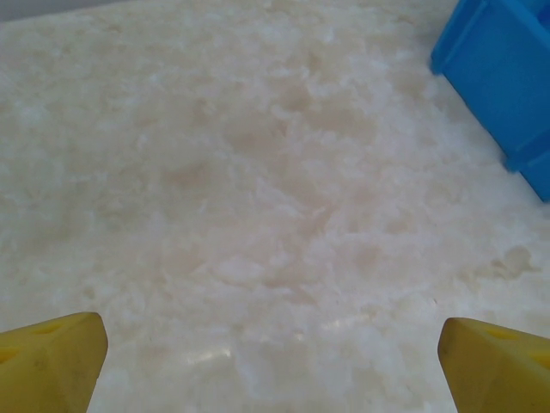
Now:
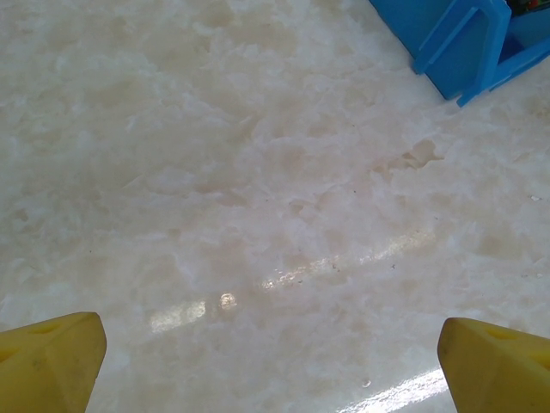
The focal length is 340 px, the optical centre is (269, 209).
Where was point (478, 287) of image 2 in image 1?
out of view
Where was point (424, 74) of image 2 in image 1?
[518, 172]
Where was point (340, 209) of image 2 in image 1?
[418, 320]
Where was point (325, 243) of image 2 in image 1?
[399, 359]
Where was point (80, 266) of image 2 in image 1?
[139, 354]
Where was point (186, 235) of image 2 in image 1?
[249, 332]
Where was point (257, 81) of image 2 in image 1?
[333, 169]
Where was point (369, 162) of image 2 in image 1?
[452, 267]
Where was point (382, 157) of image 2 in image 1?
[468, 263]
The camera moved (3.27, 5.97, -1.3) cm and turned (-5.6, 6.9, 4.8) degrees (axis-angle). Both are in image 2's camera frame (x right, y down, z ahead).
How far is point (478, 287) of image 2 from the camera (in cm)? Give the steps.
Match in image 1: out of view, so can't triangulate
Estimated depth ≈ 33.2 cm
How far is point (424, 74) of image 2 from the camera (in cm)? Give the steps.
Match in image 1: (518, 172)
Lens distortion: small
Without the rotation = (518, 172) rotated by (5.6, -6.9, -4.8) degrees = (459, 124)
Shift in y = 124 − 74 = 50 px
Pixels from centre = 124 − 209 = -85 px
Depth = (focal length × move down − pixels from centre × move ahead) / shift = (340 × 5.97 − (-85) × (-1.3)) / 50 = (2029.8 − 110.5) / 50 = 1919.3 / 50 = 38.4 cm
